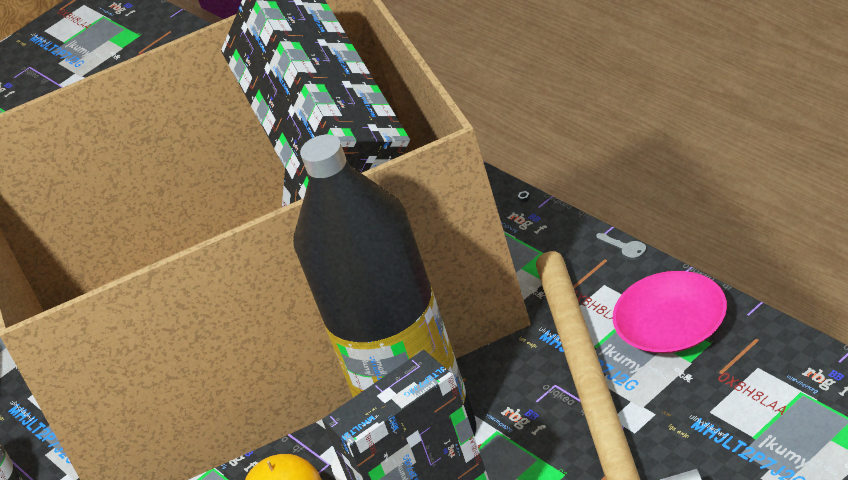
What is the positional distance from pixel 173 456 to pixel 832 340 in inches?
21.69

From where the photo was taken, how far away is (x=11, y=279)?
1587mm

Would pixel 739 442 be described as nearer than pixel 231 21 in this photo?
Yes

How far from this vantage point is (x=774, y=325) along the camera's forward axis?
1501mm

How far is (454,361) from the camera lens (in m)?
1.45

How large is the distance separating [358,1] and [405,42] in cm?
14.8

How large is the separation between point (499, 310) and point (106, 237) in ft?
1.35

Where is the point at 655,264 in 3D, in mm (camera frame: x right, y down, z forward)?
(203, 21, 1591)

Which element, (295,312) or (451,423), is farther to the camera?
(295,312)

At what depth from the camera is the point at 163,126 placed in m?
1.68

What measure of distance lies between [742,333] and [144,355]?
1.607ft

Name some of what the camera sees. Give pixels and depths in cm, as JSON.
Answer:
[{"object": "box", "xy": [309, 84], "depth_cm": 148.4}, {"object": "bowl", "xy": [669, 311], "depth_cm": 153.8}]

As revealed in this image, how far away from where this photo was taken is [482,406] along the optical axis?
1514mm

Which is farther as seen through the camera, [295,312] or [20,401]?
[20,401]

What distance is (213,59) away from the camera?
65.33 inches

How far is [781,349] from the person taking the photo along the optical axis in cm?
147.9

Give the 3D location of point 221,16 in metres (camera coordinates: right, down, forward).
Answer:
(-0.397, -0.438, 3.558)

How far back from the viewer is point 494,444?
147.9 cm
